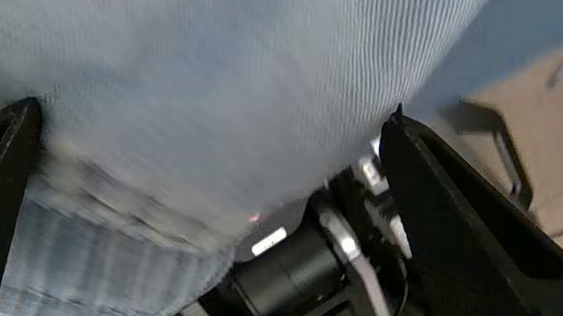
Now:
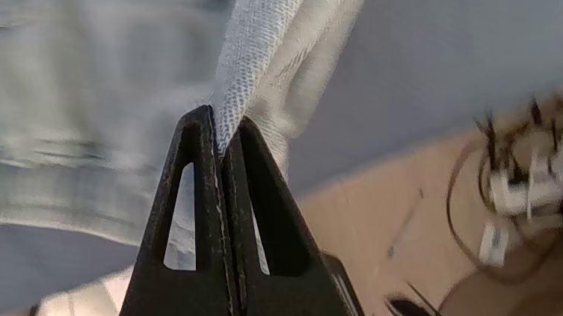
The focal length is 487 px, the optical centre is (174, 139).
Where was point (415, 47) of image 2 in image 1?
out of view
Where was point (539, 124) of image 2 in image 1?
out of view
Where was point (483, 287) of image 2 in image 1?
out of view
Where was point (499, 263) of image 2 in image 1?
out of view
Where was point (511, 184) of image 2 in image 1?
out of view
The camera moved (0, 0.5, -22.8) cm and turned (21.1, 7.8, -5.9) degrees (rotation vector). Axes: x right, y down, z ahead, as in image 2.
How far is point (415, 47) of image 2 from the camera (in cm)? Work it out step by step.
Match in image 1: out of view, so can't triangulate
Depth by eye ≈ 41.2 cm
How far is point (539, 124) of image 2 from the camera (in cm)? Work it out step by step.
Match in image 1: out of view, so can't triangulate
Depth by eye ≈ 124.9 cm
